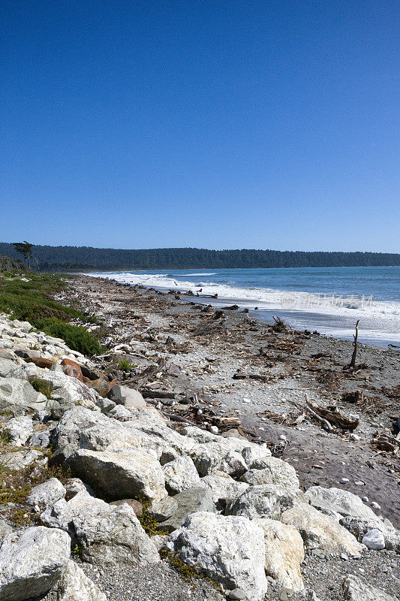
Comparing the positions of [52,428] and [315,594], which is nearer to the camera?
[315,594]

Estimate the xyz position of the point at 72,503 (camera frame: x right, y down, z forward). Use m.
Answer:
(-0.97, 1.55, 2.69)

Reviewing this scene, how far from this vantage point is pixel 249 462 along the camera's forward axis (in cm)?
430

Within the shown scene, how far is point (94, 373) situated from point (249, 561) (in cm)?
604

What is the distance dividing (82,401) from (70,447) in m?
1.69

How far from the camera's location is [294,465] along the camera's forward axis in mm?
5539

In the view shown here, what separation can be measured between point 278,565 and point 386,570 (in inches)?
40.6

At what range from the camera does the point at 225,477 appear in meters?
3.83

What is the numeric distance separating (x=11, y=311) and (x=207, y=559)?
13.8 m

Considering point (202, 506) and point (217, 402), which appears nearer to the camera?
point (202, 506)

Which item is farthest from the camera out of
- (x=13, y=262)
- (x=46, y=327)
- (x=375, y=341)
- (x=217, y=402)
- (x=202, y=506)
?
(x=13, y=262)

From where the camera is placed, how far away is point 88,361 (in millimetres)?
9430

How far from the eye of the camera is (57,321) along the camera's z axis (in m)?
13.0

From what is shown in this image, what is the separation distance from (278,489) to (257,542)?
90cm

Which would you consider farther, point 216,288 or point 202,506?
point 216,288

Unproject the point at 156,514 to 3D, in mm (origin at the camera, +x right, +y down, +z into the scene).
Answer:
(-359, 1769, 2910)

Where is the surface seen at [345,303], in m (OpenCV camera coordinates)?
(12.12, 0.22, 29.34)

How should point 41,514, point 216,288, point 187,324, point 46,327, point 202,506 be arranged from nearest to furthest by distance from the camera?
point 41,514, point 202,506, point 46,327, point 187,324, point 216,288

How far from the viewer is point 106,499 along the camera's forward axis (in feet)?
9.95

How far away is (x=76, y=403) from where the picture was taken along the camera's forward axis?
4875mm

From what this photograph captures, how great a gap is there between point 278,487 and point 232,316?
18.4m

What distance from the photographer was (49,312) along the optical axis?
50.1 feet

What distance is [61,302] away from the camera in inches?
921
